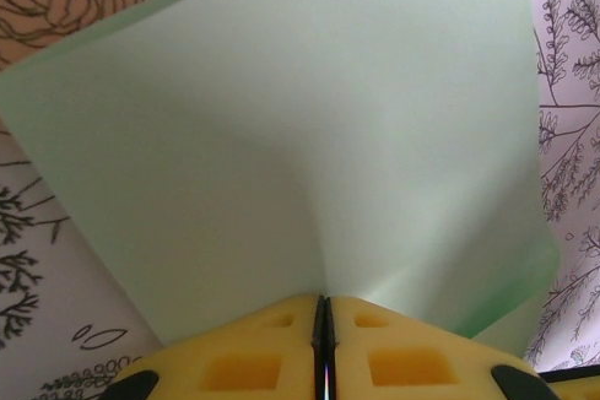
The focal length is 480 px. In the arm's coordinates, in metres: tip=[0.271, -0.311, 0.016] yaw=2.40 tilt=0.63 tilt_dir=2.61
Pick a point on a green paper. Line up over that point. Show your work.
Green paper: pixel (306, 123)
Going straight down, the gripper lands at: (320, 313)
Error right in the image ≈ -0.004 m
Error up in the image ≈ 0.041 m
Image right, in the arm's axes = (cos(yaw), sin(yaw)) = (cos(2.40), sin(2.40)) = (-0.737, 0.675)
Image up, in the arm's axes = (-sin(yaw), cos(yaw)) = (-0.675, -0.737)
Move = error right × image right + error up × image up = -0.004 × (-0.737, 0.675) + 0.041 × (-0.675, -0.737) = (-0.025, -0.033) m
New position = tip + move = (0.271, -0.311) + (-0.025, -0.033) = (0.246, -0.344) m
Length of the move = √((-0.025)² + (-0.033)²) = 0.041 m
Lined up to begin with (within 0.02 m)? 0.041 ≥ 0.02, so no
